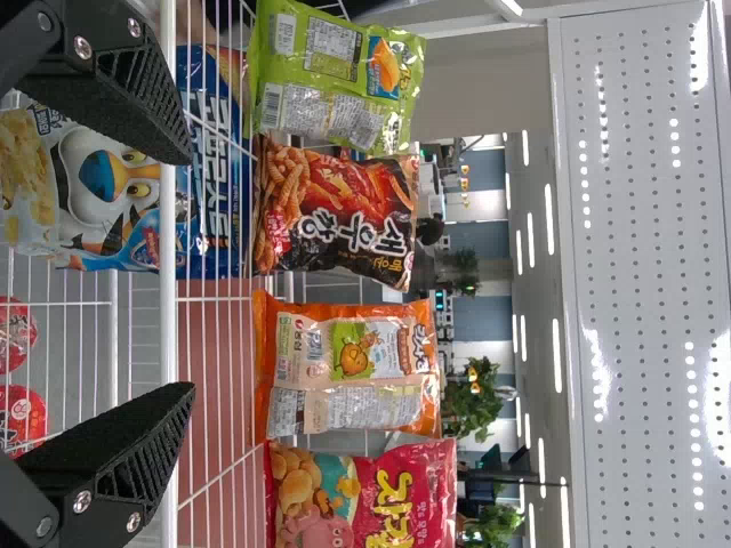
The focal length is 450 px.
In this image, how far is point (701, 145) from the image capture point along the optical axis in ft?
1.631

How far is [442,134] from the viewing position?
7.478ft

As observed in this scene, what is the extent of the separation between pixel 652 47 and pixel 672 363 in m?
0.364

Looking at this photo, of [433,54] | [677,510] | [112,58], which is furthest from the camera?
[433,54]

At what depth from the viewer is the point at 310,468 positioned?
0.497 meters

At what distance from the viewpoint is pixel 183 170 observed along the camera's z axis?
504 millimetres

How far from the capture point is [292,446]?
0.524 m

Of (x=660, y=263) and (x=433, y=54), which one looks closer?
(x=660, y=263)

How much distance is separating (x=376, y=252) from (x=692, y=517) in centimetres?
44.2

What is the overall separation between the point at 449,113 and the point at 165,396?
2109 mm

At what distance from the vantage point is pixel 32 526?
0.087 meters

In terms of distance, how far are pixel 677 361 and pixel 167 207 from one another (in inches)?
20.95

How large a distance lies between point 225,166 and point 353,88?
0.571ft

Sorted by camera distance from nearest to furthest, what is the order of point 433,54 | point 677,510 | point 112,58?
1. point 112,58
2. point 677,510
3. point 433,54

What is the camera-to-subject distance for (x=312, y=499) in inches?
19.11

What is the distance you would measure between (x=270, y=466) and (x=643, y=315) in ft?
1.475

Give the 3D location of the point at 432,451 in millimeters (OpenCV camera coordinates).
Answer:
(72, 212, 526)

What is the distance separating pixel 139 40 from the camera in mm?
121

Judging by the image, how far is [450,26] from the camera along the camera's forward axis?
562 millimetres

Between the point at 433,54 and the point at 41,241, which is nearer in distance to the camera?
the point at 41,241

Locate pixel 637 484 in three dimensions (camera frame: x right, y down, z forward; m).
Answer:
(0.291, 0.233, 0.486)

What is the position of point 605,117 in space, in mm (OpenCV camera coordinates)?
(275, -181, 522)

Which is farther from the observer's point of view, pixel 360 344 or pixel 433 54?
pixel 433 54
